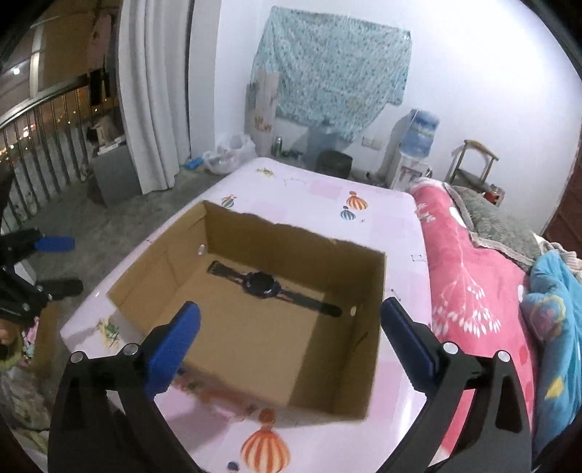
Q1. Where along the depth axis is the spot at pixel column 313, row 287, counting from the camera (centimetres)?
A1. 36.9 centimetres

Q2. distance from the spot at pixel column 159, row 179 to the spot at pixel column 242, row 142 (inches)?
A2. 30.4 inches

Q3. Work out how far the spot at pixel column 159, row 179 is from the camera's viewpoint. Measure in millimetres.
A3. 1320 millimetres

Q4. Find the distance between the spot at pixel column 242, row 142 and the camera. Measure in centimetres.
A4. 172.7 centimetres

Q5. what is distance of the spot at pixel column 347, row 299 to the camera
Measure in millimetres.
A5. 357 millimetres

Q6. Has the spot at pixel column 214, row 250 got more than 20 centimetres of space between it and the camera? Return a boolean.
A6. True

